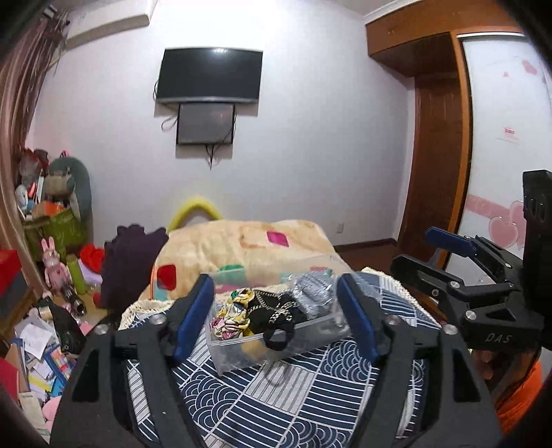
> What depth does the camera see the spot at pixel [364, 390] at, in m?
0.2 m
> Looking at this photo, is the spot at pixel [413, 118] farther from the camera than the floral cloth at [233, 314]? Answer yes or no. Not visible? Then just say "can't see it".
yes
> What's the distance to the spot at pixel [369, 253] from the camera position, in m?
2.1 m
